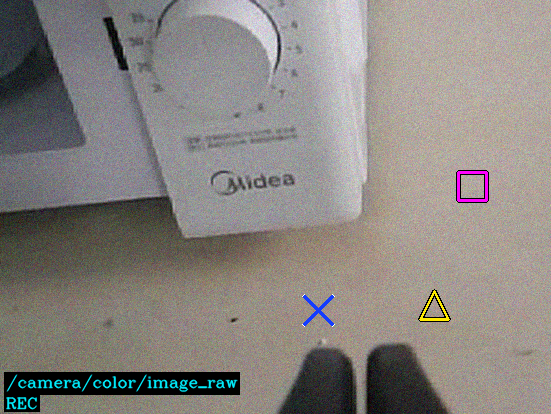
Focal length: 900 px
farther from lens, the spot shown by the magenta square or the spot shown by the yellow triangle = the spot shown by the magenta square
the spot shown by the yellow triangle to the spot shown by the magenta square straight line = 8 centimetres
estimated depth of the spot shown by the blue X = 38 centimetres
